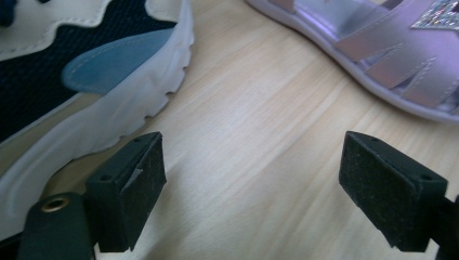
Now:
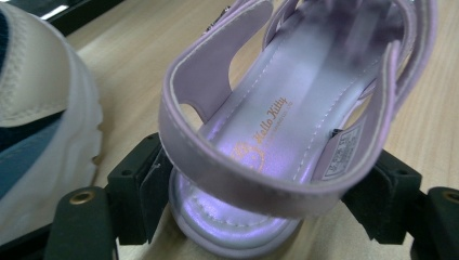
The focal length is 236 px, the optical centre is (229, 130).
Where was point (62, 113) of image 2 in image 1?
[175, 24]
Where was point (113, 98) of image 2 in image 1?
[198, 32]
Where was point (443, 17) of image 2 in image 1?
out of view
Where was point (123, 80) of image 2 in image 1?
[207, 21]
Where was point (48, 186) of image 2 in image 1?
[160, 72]
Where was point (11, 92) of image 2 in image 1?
out of view
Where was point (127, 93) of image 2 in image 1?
[209, 30]
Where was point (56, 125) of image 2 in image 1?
[172, 30]
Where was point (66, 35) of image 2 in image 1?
out of view
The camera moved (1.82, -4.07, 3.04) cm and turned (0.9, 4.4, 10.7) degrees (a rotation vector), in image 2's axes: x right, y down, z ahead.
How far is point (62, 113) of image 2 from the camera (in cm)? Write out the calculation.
Match in image 1: (175, 24)
Lens distortion: small
With the camera's turn undone = (175, 24) rotated by (-0.9, -4.4, -10.7) degrees = (137, 40)
Shift in x = 137 − 62 = 75 px
Pixels from centre = 137 − 229 = -92 px
Depth = (focal length × move right − pixels from centre × move ahead) / shift = (236 × 1.82 − (-92) × 3.04) / 75 = (429.52 − (-279.68)) / 75 = 709.2 / 75 = 9.5 cm
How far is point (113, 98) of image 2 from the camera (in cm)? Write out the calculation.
Match in image 1: (198, 32)
Lens distortion: small
With the camera's turn undone = (198, 32) rotated by (-0.9, -4.4, -10.7) degrees = (162, 44)
Shift in y = 44 − 98 = -54 px
Pixels from centre = 44 − 130 = -86 px
Depth = (focal length × move down − pixels from centre × move ahead) / shift = (236 × (-4.07) − (-86) × 3.04) / (-54) = (-960.52 − (-261.44)) / (-54) = -699.08 / (-54) = 12.9 cm
